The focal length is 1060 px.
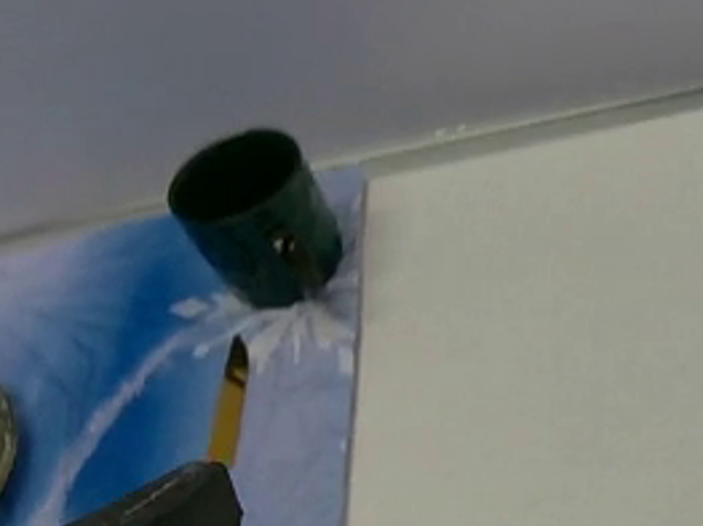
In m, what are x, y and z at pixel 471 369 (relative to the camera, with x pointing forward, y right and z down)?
(0.613, 0.071, 0.063)

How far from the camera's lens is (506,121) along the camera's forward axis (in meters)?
0.78

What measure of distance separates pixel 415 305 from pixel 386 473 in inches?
4.93

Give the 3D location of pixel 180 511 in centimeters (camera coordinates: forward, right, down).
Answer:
(13.5, -2.1, 3.1)

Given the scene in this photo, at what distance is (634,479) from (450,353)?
0.485 feet

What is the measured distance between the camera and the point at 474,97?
77.4cm

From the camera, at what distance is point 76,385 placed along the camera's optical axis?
72.3cm

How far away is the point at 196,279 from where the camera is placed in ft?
2.48

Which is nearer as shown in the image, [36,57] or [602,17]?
[602,17]

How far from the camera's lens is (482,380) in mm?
604

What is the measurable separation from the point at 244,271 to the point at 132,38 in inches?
7.69

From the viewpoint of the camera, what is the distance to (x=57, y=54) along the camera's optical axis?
2.566 ft

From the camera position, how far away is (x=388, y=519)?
560 mm

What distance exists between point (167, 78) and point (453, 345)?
302 mm

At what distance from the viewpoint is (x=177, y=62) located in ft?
2.55

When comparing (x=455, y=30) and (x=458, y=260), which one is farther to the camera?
(x=455, y=30)

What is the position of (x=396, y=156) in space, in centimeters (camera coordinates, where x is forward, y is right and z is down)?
(79.1, 3.6, -7.8)

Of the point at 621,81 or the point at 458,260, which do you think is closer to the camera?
the point at 458,260

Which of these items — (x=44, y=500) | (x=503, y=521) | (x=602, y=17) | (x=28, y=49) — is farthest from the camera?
(x=28, y=49)

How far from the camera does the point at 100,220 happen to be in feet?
2.86

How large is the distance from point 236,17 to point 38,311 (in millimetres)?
251

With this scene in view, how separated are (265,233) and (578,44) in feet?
0.85

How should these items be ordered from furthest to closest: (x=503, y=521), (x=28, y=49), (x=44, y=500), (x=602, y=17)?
(x=28, y=49), (x=602, y=17), (x=44, y=500), (x=503, y=521)
